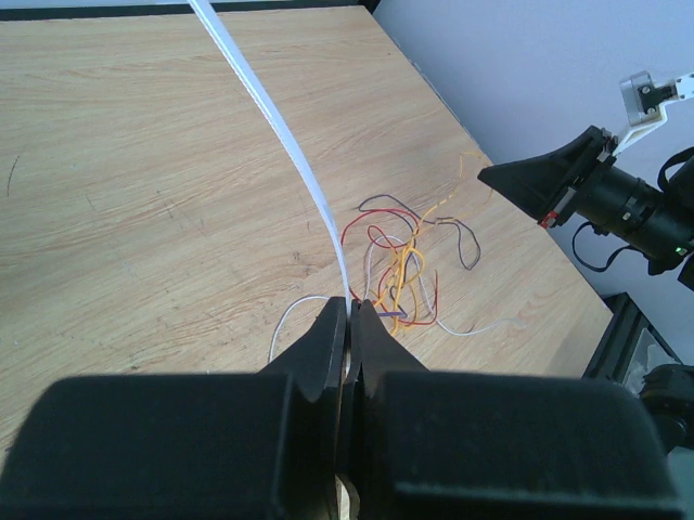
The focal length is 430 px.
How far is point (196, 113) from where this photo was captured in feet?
1.57

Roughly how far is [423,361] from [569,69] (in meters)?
0.53

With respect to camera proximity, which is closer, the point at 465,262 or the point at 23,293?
the point at 23,293

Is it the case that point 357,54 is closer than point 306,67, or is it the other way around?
point 306,67

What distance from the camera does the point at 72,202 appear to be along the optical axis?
367 mm

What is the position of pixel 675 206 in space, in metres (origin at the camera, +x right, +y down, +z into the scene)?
(0.307, -0.051, 0.394)

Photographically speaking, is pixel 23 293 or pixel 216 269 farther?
pixel 216 269

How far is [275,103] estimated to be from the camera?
1.792 feet

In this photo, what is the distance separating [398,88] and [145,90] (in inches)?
15.94

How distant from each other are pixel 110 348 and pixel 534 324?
0.53m

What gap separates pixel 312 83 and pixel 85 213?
36.3cm

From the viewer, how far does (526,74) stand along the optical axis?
2.332 ft

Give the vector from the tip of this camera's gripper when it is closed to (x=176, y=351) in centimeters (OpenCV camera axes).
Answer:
(-13.7, 5.8, 20.5)

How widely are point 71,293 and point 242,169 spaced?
0.704ft

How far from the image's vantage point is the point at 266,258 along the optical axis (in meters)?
0.44

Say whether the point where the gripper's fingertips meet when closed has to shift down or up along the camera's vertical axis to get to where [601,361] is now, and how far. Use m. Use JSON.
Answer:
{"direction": "down", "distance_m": 0.133}

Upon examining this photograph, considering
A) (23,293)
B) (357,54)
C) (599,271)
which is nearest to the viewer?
(23,293)

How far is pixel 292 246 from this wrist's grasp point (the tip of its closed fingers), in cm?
31.7

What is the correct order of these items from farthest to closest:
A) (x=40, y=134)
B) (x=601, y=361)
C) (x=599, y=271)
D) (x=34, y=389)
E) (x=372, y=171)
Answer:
1. (x=599, y=271)
2. (x=601, y=361)
3. (x=372, y=171)
4. (x=40, y=134)
5. (x=34, y=389)

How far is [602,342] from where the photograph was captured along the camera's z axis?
662 mm

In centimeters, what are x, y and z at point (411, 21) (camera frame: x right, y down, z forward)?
(12.2, -45.7, 80.1)

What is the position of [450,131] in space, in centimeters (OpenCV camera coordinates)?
(17.6, -22.1, 72.2)

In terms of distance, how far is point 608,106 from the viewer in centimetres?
65.3

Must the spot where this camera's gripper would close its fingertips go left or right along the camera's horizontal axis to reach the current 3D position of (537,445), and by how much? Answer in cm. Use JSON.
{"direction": "right", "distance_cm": 2.0}

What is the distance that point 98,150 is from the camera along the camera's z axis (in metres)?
0.40

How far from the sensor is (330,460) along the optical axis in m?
0.06

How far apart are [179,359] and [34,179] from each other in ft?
0.66
